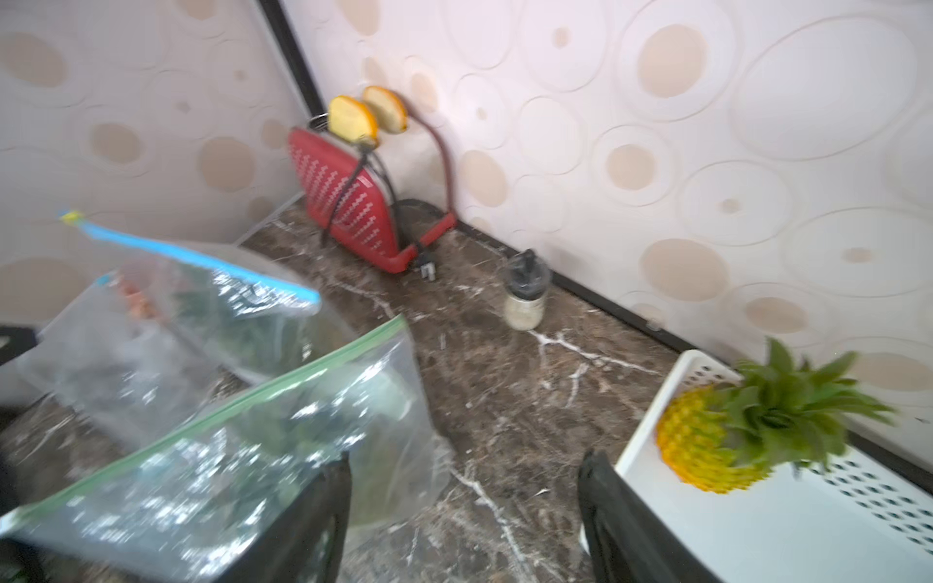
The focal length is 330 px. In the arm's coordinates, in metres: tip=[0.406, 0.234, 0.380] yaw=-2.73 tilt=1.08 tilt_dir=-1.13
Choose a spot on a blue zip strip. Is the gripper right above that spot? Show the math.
Blue zip strip: pixel (160, 248)
Where the gripper would land: (484, 522)
Gap right in the picture ~ -0.251 m
Gap up in the picture ~ 0.162 m
Picture right, in the arm's axes = (cos(yaw), sin(yaw)) = (cos(-2.73), sin(-2.73)) = (-0.916, -0.400)
Picture up, in the arm's axes = (-sin(yaw), cos(yaw)) = (0.400, -0.916)
Move = gap right * picture right + gap up * picture up = -0.251 * (-0.916, -0.400) + 0.162 * (0.400, -0.916) = (0.295, -0.048) m
Target = tip + move = (0.406, 0.234) + (0.295, -0.048) = (0.701, 0.186) m
Length of the move = sqrt(0.295**2 + (-0.048)**2) = 0.299 m
Lined up (within 0.02 m)? 0.299 >= 0.02, so no
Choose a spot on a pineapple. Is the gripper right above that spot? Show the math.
Pineapple: pixel (730, 430)
Where the gripper would land: (484, 522)
Gap right in the picture ~ 0.232 m
Gap up in the picture ~ 0.064 m
Picture right, in the arm's axes = (cos(yaw), sin(yaw)) = (cos(-2.73), sin(-2.73)) = (-0.916, -0.400)
Picture up, in the arm's axes = (-sin(yaw), cos(yaw)) = (0.400, -0.916)
Move = gap right * picture right + gap up * picture up = 0.232 * (-0.916, -0.400) + 0.064 * (0.400, -0.916) = (-0.187, -0.151) m
Target = tip + move = (0.406, 0.234) + (-0.187, -0.151) = (0.219, 0.083) m
Length of the move = sqrt((-0.187)**2 + (-0.151)**2) = 0.240 m
Lined up (within 0.02 m)? 0.240 >= 0.02, so no
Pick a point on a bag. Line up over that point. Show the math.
Bag: pixel (170, 513)
Where the gripper would land: (484, 522)
Gap right in the picture ~ -0.203 m
Gap up in the picture ~ -0.003 m
Picture right, in the arm's axes = (cos(yaw), sin(yaw)) = (cos(-2.73), sin(-2.73)) = (-0.916, -0.400)
Picture up, in the arm's axes = (-sin(yaw), cos(yaw)) = (0.400, -0.916)
Move = gap right * picture right + gap up * picture up = -0.203 * (-0.916, -0.400) + (-0.003) * (0.400, -0.916) = (0.185, 0.084) m
Target = tip + move = (0.406, 0.234) + (0.185, 0.084) = (0.591, 0.318) m
Length of the move = sqrt(0.185**2 + 0.084**2) = 0.203 m
Lined up before the move (within 0.02 m)? 0.203 >= 0.02, so no
